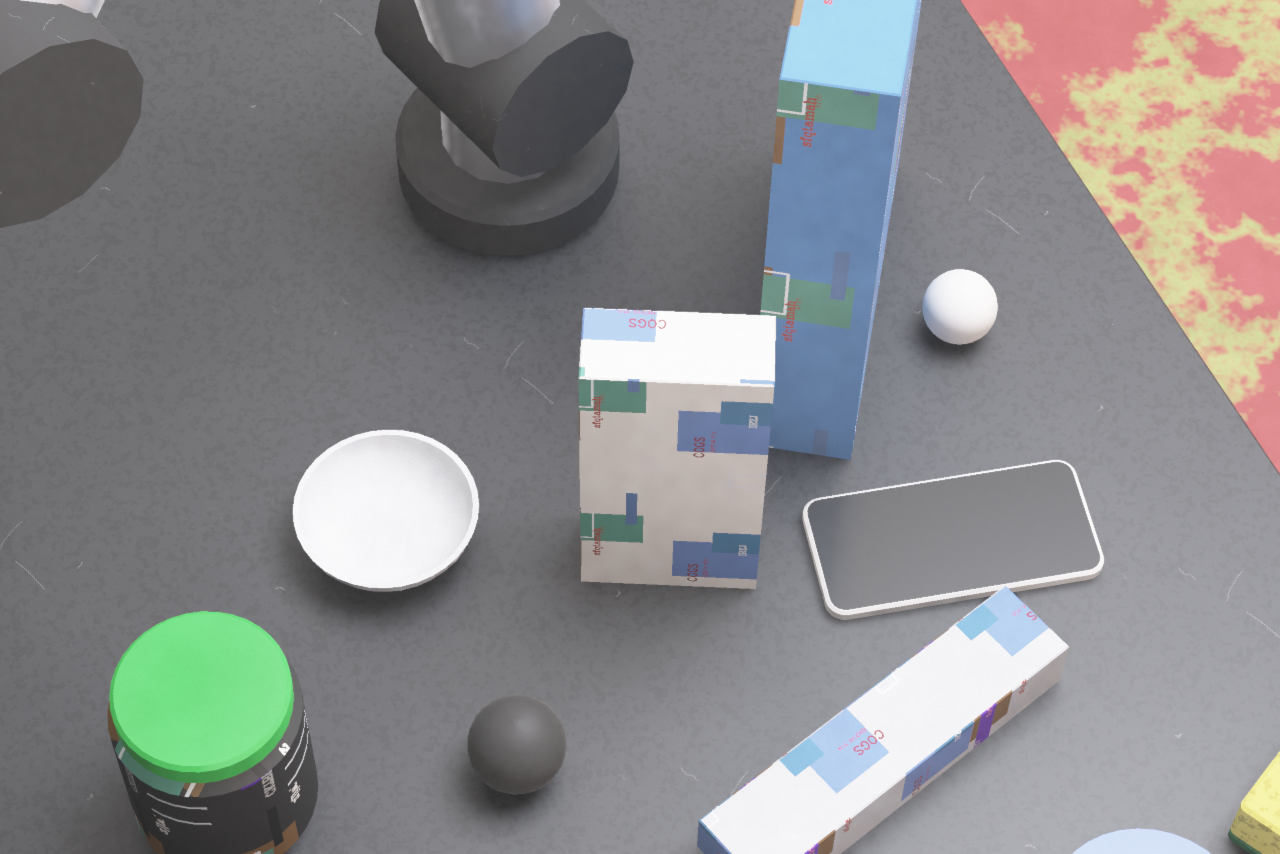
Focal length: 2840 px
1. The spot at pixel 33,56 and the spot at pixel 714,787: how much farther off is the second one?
The spot at pixel 714,787 sits 29 centimeters further back.
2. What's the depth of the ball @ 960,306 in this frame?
Depth: 149 centimeters.
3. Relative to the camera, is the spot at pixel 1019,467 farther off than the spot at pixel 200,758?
yes
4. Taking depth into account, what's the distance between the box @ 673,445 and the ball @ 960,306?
Best guess: 23 centimeters.
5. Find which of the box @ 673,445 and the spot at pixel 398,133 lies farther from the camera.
I think the spot at pixel 398,133.
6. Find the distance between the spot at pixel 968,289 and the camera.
Its depth is about 149 centimeters.
